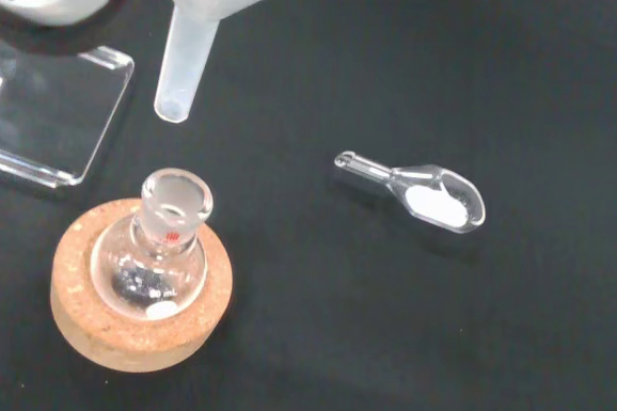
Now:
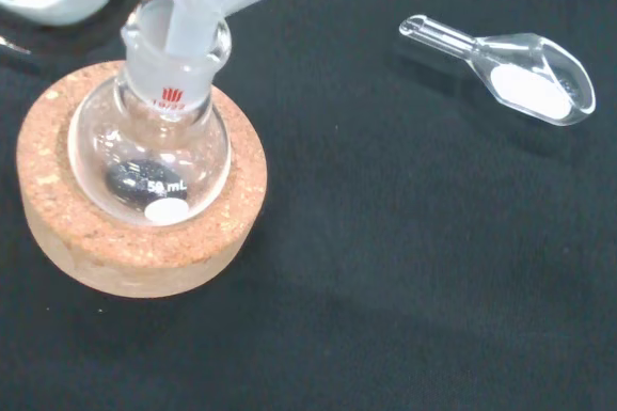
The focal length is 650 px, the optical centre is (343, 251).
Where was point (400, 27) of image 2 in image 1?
[335, 160]
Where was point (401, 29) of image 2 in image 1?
[336, 161]
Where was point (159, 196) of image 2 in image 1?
[157, 301]
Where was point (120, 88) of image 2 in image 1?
[134, 226]
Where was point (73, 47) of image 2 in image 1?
[87, 182]
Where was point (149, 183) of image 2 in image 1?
[151, 291]
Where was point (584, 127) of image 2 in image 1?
[478, 234]
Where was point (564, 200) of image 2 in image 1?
[461, 290]
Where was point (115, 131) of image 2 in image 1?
[128, 255]
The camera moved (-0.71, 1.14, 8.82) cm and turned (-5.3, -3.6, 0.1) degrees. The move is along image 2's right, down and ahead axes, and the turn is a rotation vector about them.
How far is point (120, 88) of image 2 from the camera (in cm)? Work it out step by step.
In image 1: (134, 226)
Lens distortion: small
Without the rotation = (134, 226) rotated by (5.3, 3.6, -0.1) degrees = (177, 167)
Shift in y = 167 - 88 = 79 px
Pixels from centre = 167 - 251 = -84 px
Depth = (focal length · move down - pixels from centre · move ahead) / shift = (650 · 1.14 - (-84) · 8.82) / 79 = (741 - (-740.88)) / 79 = 1481.88 / 79 = 18.8 cm
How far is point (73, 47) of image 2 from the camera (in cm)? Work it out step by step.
In image 1: (87, 182)
Lens distortion: small
Without the rotation = (87, 182) rotated by (5.3, 3.6, -0.1) degrees = (130, 123)
Shift in y = 123 - 47 = 76 px
Pixels from centre = 123 - 251 = -128 px
Depth = (focal length · move down - pixels from centre · move ahead) / shift = (650 · 1.14 - (-128) · 8.82) / 76 = (741 - (-1128.96)) / 76 = 1869.96 / 76 = 24.6 cm
